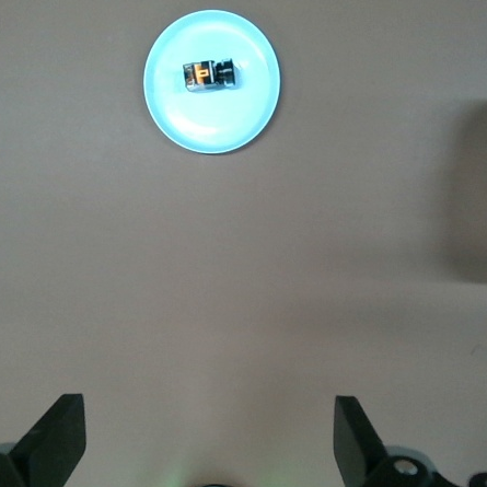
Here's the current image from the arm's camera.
Is the blue plate at column 215, row 122 small enough across to fit a 450 mm opening? Answer yes or no.
yes
Looking at this photo, what's the depth of the blue plate at column 215, row 122? (Unit: millimeters) Use a full sentence.
The camera sees the blue plate at column 215, row 122 at a depth of 593 mm.
